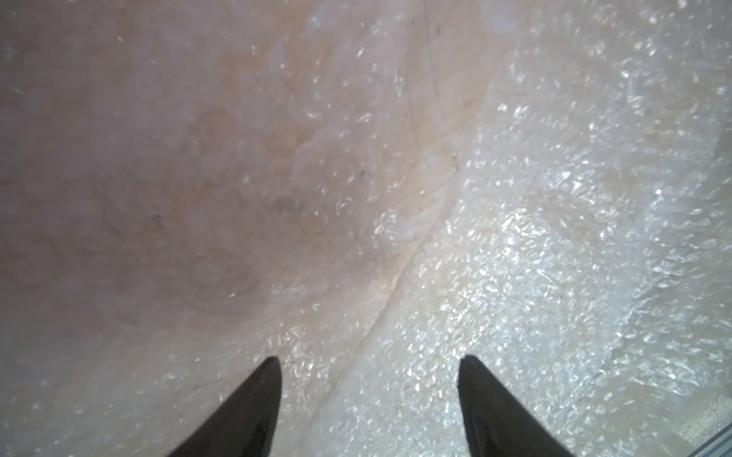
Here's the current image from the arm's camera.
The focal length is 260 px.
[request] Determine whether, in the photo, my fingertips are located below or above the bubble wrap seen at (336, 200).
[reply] below
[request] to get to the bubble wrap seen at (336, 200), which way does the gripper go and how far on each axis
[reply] 0.013 m to the left, 0.049 m up and 0.035 m forward
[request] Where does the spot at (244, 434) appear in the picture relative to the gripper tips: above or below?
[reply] below
